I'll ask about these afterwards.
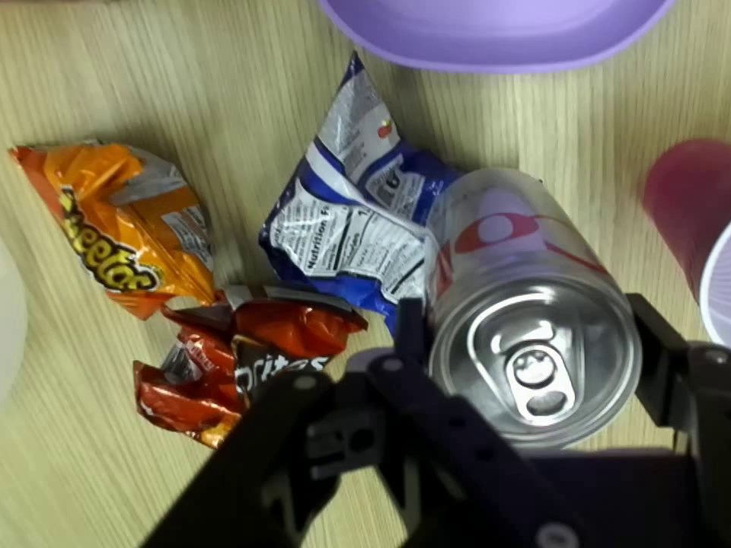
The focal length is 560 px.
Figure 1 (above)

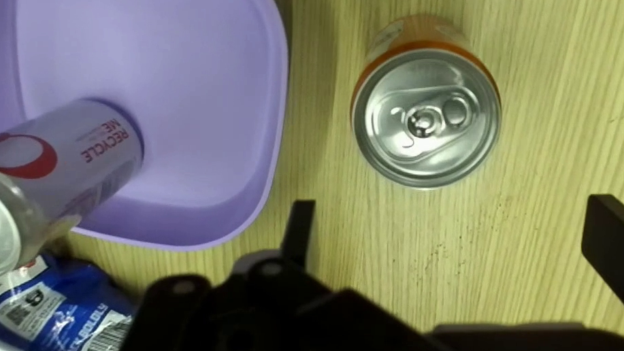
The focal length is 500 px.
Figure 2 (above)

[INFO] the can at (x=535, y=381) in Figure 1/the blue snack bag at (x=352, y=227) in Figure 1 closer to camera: The can
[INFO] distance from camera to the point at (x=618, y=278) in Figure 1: 33.6 centimetres
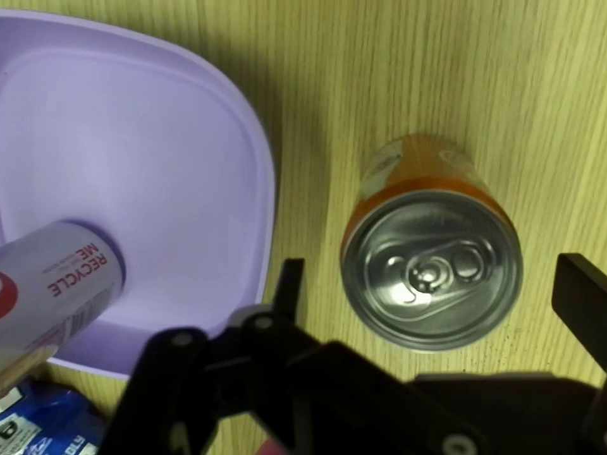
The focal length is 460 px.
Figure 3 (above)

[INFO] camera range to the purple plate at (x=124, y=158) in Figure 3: 25.6 centimetres
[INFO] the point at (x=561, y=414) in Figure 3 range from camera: 8.0 centimetres
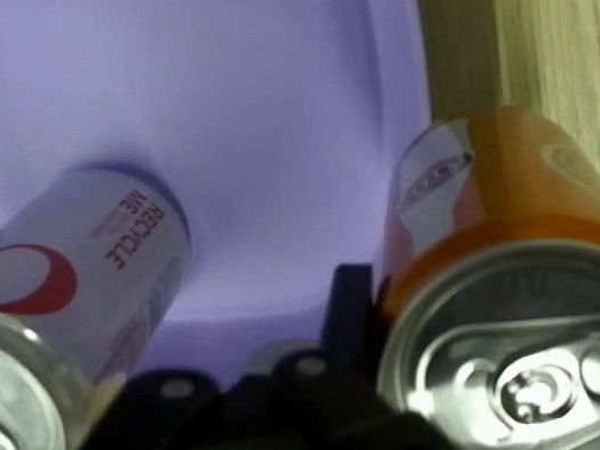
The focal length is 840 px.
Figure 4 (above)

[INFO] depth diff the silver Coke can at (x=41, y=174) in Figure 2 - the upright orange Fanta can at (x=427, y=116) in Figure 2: 6.0 centimetres
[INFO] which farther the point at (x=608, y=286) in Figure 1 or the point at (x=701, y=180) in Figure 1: The point at (x=701, y=180) in Figure 1
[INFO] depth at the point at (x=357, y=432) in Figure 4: 9.9 centimetres
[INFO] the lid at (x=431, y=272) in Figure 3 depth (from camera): 13.6 centimetres
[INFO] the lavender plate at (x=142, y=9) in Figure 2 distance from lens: 28.4 centimetres
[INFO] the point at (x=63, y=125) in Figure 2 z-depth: 26.9 centimetres
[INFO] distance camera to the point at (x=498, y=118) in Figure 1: 30.2 centimetres
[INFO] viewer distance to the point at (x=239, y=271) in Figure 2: 11.8 centimetres
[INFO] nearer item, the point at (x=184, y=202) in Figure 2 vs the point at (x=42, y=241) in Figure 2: The point at (x=42, y=241) in Figure 2
